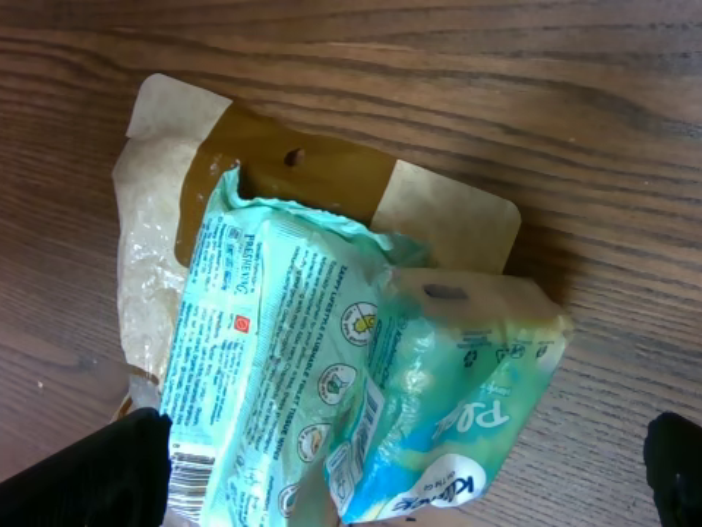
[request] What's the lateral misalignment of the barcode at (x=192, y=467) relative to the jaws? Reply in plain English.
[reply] Approximately 74 mm left.
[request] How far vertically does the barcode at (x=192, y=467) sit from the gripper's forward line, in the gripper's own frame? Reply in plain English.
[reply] That's 54 mm down, gripper frame.
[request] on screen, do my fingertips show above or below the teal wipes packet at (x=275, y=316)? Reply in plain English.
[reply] The fingertips appear below the teal wipes packet at (x=275, y=316) in the image.
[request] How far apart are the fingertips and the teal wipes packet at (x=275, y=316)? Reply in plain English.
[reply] Around 67 mm to the teal wipes packet at (x=275, y=316).
